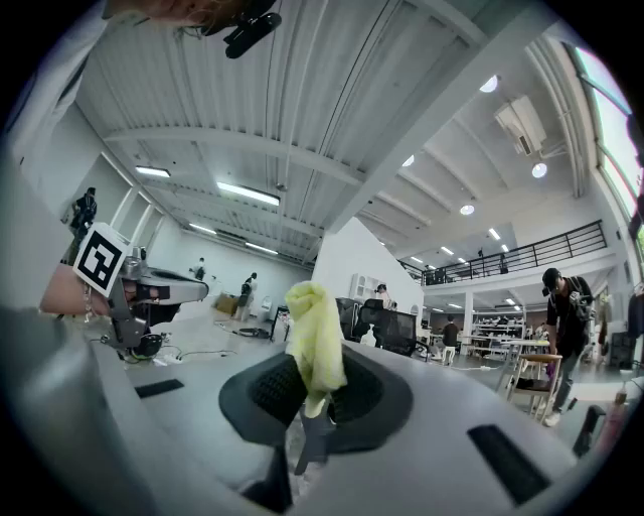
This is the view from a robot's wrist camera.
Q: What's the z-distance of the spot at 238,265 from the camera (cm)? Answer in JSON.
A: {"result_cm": 518}
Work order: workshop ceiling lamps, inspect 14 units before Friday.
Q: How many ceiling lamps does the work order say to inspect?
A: 14 units
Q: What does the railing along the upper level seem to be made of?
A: It seems to be made of dark metal bars.
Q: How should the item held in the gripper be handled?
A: It is soft and floppy, so grip it firmly enough that it doesn't slip and keep its loose end from snagging.
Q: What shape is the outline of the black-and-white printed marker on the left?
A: Roughly square
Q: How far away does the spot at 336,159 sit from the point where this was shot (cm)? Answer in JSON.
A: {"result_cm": 173}
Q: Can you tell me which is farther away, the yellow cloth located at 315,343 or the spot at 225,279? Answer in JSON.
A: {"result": "spot at 225,279"}
